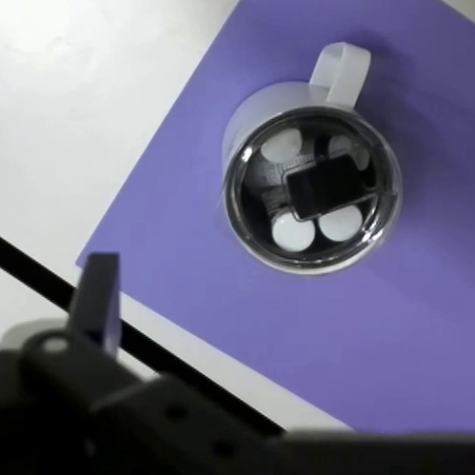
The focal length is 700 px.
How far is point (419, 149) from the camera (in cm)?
42.5
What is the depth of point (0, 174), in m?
0.45
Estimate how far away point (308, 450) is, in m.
0.09
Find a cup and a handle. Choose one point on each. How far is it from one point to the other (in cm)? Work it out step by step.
Cup: pixel (313, 190), depth ≈ 34.2 cm
Handle: pixel (339, 76), depth ≈ 33.1 cm
Offset in the image plane ≈ 5.5 cm
Depth offset = 34.2 - 33.1 = 1.1 cm
Distance = sqrt(offset in the image plane^2 + depth offset^2) = sqrt(5.5^2 + 1.1^2) = 5.6 cm
